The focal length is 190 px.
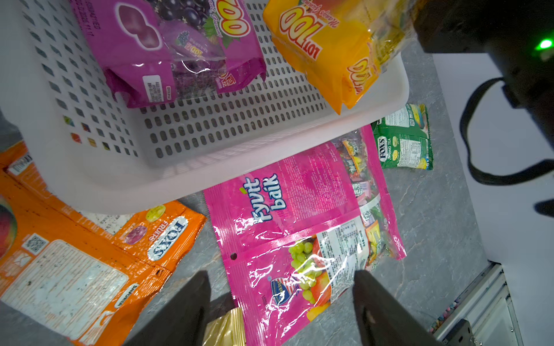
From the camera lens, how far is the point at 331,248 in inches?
9.53

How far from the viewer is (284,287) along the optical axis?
23.5 cm

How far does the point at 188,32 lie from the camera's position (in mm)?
180

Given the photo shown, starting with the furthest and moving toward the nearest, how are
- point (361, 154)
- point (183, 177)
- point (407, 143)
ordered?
1. point (407, 143)
2. point (361, 154)
3. point (183, 177)

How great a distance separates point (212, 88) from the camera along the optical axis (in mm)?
224

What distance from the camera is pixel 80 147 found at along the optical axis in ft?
0.391

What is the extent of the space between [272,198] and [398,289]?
0.293 meters

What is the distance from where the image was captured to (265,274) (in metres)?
0.232

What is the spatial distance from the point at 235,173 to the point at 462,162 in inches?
24.22

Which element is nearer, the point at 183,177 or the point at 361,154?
the point at 183,177

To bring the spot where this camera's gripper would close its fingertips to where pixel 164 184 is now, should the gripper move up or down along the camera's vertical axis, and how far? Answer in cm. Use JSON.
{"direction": "up", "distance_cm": 4.2}

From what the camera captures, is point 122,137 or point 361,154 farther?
point 361,154

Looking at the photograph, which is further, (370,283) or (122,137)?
(122,137)

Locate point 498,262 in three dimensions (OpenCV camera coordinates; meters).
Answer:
(0.546, 0.215, 0.482)

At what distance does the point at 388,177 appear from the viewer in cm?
36.8

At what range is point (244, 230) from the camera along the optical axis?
231 mm

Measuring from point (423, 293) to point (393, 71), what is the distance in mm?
379

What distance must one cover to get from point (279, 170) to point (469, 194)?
54.7 cm

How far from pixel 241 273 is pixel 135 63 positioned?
218mm

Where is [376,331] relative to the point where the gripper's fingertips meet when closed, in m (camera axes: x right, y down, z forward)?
(0.038, 0.008, -0.020)

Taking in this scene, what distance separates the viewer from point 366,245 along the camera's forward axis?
254 millimetres

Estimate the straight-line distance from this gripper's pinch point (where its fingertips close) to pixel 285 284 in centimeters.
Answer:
16.0

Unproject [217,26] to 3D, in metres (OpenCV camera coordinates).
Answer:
(-0.061, -0.135, 0.195)

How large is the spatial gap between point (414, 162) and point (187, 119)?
1.303 ft

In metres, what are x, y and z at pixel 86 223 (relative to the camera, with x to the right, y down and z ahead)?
(-0.161, 0.042, 0.162)

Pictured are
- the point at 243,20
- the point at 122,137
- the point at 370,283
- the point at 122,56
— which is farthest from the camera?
the point at 243,20

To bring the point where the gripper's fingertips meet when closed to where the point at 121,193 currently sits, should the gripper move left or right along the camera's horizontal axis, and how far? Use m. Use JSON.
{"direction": "left", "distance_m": 0.093}
